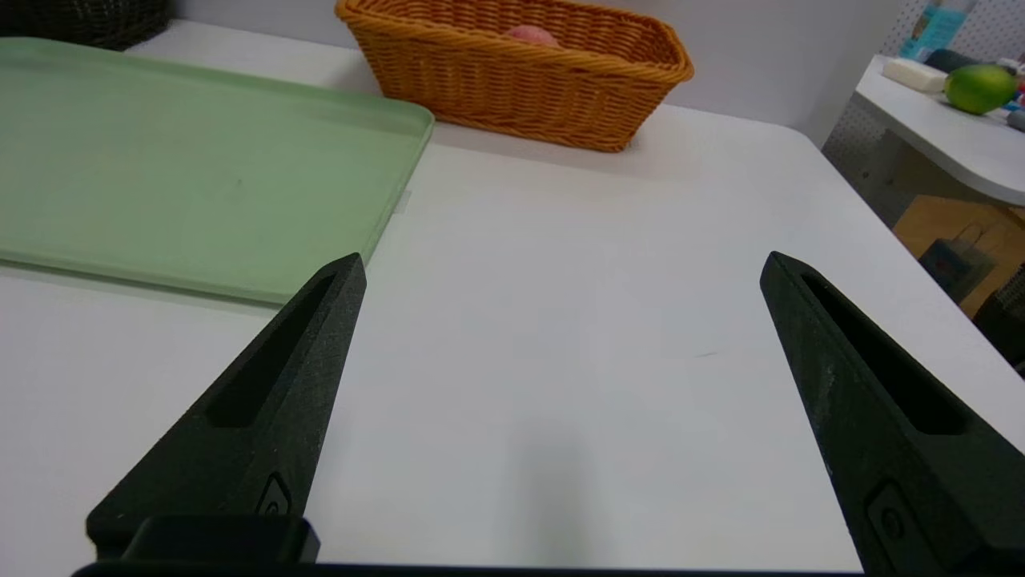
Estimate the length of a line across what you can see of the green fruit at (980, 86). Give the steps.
Real size ≈ 7.0 cm
Opposite edges: (980, 64), (980, 114)
Size in the image = 114 - 64 = 50 px
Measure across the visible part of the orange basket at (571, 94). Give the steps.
Real size ≈ 25.4 cm
Opposite edges: (354, 35), (669, 91)
Size in the image = √((669 - 354)² + (91 - 35)²) = 320 px
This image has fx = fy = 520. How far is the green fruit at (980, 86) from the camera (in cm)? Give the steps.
Depth = focal length · real size / size in the image = 520 · 7.0 / 50 = 72.8 cm
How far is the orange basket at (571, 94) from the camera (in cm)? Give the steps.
Depth = focal length · real size / size in the image = 520 · 25.4 / 320 = 41.3 cm
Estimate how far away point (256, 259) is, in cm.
29.1
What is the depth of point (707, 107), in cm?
60.4
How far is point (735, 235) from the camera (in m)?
0.394
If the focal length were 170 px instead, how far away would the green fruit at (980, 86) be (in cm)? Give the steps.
Depth = focal length · real size / size in the image = 170 · 7.0 / 50 = 23.8 cm
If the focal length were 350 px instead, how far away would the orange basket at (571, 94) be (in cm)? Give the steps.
Depth = focal length · real size / size in the image = 350 · 25.4 / 320 = 27.8 cm
